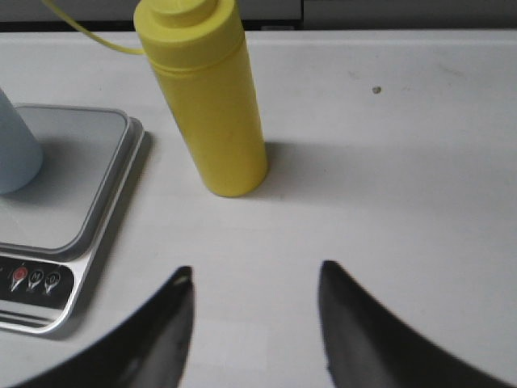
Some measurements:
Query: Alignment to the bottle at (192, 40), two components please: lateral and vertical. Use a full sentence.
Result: Getting the TCP in line with the bottle at (192, 40) takes 38 mm to the left and 68 mm up.
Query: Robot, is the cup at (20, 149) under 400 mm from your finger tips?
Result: yep
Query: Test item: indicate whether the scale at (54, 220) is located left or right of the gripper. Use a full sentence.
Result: The side of the gripper that the scale at (54, 220) is on is the left.
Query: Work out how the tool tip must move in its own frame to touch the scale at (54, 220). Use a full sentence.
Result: The fingertips will meet the scale at (54, 220) after a gripper-frame move of 167 mm to the left, 69 mm down and 193 mm forward.
